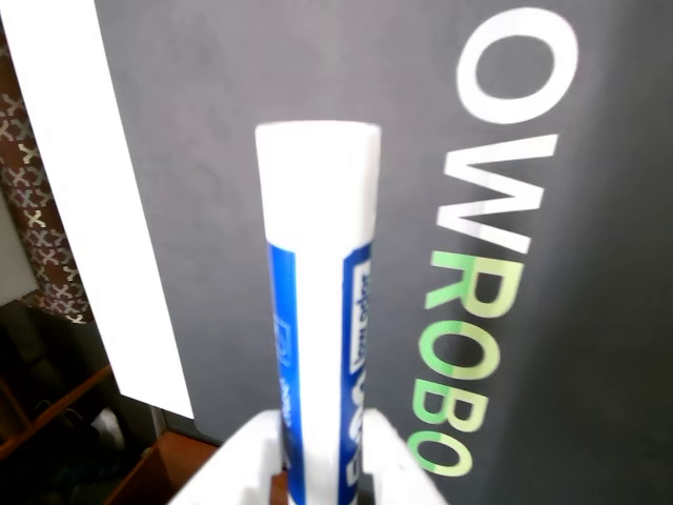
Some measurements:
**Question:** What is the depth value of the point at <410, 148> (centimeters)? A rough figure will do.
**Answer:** About 16 cm.

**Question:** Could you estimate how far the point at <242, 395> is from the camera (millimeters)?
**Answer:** About 274 mm.

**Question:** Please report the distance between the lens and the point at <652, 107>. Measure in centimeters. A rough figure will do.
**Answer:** About 13 cm.

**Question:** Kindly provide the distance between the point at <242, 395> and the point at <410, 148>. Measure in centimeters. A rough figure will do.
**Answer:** About 22 cm.

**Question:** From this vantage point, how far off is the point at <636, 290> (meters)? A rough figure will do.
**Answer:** About 0.15 m.

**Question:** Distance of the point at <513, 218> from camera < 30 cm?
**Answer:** Yes.

